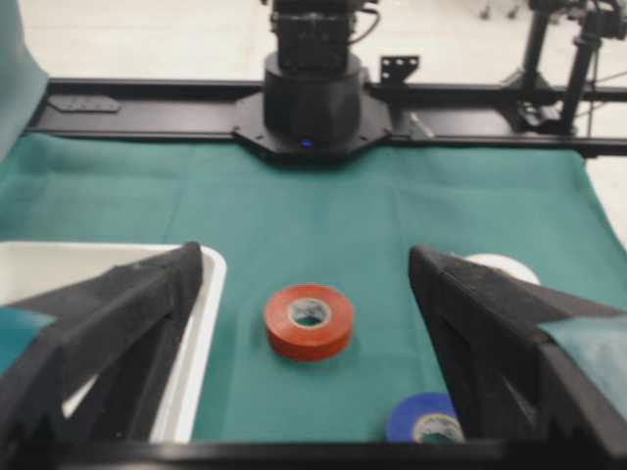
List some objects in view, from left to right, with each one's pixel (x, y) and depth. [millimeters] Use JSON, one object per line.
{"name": "white plastic bin", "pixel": [27, 269], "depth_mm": 557}
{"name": "red tape roll", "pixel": [309, 322], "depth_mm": 542}
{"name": "blue tape roll", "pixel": [428, 417], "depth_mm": 443}

